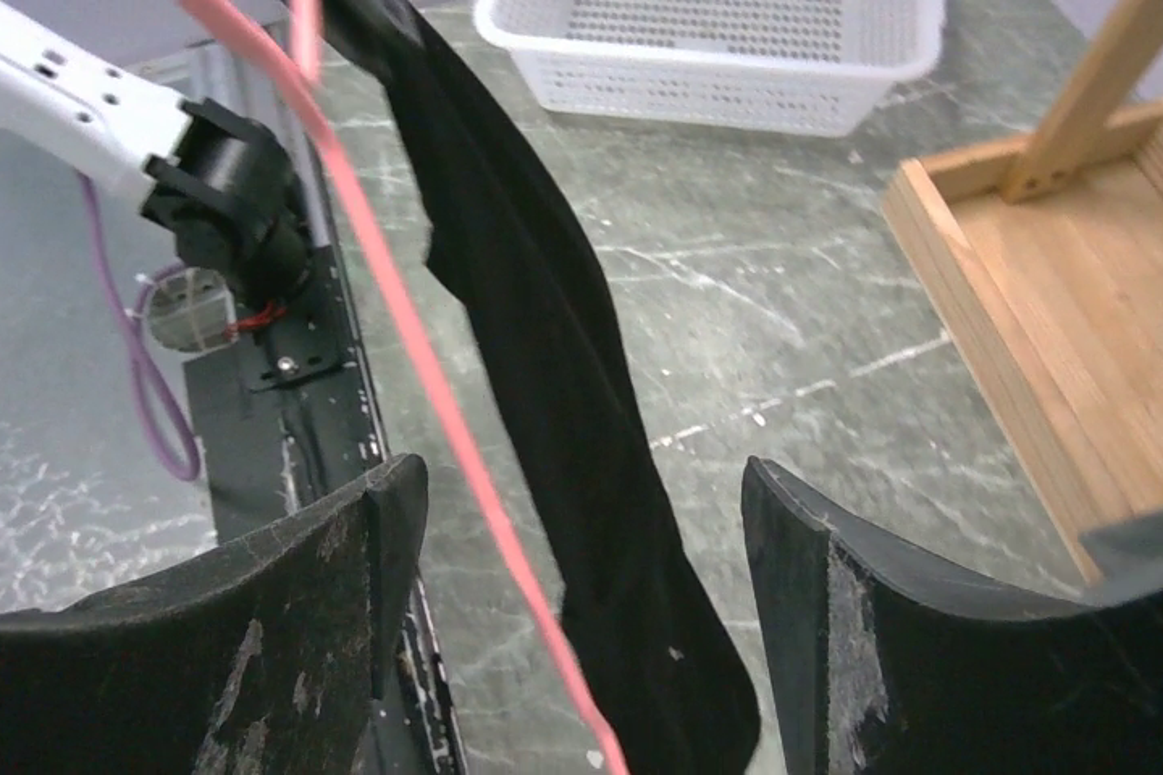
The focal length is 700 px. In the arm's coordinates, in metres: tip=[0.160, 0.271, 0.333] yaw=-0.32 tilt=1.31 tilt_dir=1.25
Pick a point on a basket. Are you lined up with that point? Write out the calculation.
Basket: at (782, 65)
Where the gripper would land if lowered vertically: (610, 633)
Error right in the picture ≈ 0.125 m
Error up in the picture ≈ 0.372 m
Picture right, in the arm's axes = (cos(yaw), sin(yaw)) = (cos(-0.32), sin(-0.32)) = (0.949, -0.315)
Picture up, in the arm's axes = (-sin(yaw), cos(yaw)) = (0.315, 0.949)
Move = error right × picture right + error up × picture up = 0.125 × (0.949, -0.315) + 0.372 × (0.315, 0.949) = (0.236, 0.314) m
Goal = tip + move = (0.160, 0.271) + (0.236, 0.314) = (0.396, 0.585) m
Length of the move = √(0.236² + 0.314²) = 0.393 m
Lined up (within 0.02 m)? 0.393 ≥ 0.02, so no
